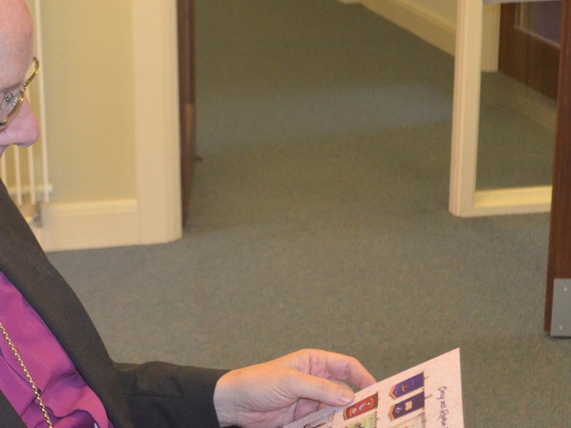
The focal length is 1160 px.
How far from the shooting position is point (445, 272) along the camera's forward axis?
3.96m

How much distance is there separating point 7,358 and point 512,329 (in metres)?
2.41

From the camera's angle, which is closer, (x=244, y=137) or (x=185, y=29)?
(x=185, y=29)

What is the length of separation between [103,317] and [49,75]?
0.95 meters

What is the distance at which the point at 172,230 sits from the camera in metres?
4.27

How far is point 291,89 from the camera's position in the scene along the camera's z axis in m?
6.42

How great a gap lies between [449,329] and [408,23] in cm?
450

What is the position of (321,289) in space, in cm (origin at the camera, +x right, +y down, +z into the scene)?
(12, 25, 383)

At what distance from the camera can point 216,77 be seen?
6.67 meters

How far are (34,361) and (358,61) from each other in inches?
226

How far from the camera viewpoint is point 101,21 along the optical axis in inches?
157

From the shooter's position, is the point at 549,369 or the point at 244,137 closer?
the point at 549,369

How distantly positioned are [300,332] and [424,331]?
0.36 m

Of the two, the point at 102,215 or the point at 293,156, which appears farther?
the point at 293,156

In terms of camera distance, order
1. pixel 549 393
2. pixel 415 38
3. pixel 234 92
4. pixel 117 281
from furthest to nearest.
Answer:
pixel 415 38
pixel 234 92
pixel 117 281
pixel 549 393

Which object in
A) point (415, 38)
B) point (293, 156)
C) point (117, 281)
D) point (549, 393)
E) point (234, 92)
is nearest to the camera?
point (549, 393)

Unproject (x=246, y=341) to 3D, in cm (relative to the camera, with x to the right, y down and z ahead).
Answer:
(-12, 38, 344)

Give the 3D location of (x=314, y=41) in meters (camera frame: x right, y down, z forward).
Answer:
(0.18, -1.10, 7.52)

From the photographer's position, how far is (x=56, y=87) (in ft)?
13.3

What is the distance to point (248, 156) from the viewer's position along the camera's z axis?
17.2 feet

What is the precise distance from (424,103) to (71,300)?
4.71 meters

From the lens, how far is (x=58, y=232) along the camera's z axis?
13.8 ft

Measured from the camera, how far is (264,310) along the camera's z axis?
3671mm
